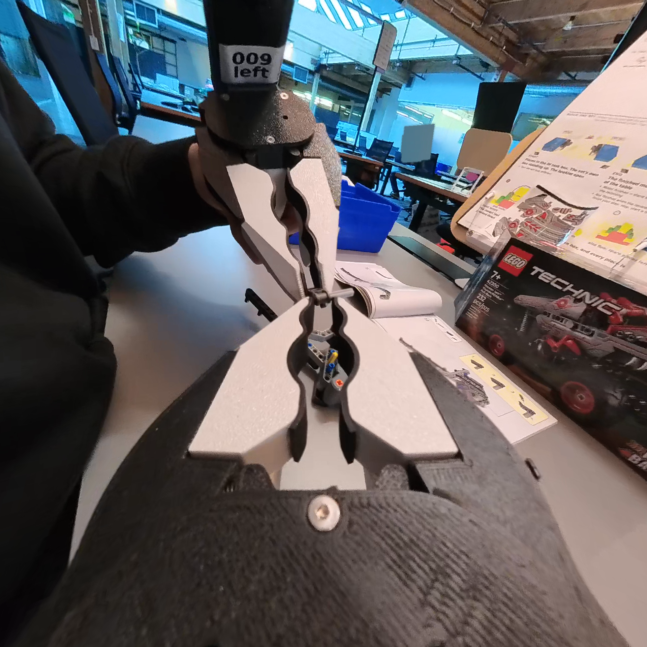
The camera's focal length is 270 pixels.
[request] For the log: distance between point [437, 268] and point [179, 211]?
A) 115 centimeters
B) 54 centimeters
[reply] B)
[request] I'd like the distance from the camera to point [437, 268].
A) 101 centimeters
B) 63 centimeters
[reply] B)
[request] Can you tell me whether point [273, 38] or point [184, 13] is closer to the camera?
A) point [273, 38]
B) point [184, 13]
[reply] A)
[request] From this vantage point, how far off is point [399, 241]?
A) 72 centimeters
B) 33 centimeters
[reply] A)
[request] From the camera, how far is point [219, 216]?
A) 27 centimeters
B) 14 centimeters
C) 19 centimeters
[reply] A)
